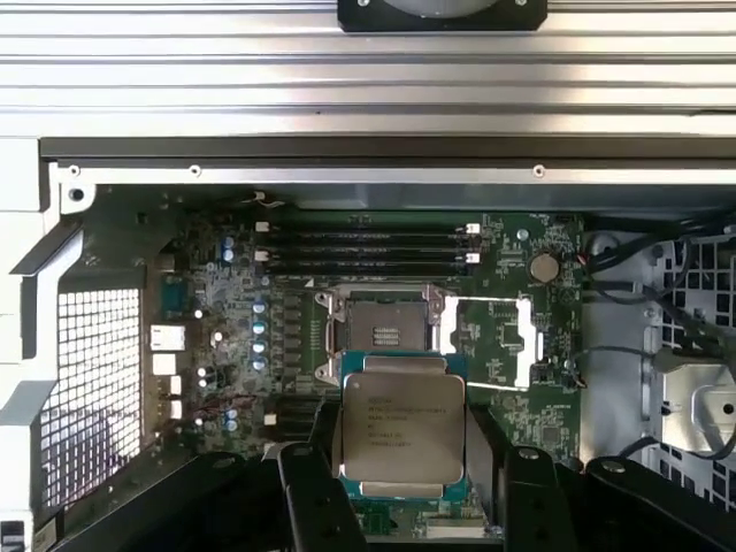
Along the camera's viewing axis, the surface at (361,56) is 34.6cm out.
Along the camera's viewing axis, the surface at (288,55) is 34.8cm out.
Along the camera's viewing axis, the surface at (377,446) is 15.9cm out.
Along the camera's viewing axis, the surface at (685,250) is 31.5cm out.
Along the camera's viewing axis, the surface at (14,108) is 35.7cm out.
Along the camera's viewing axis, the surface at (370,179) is 18.3cm out.
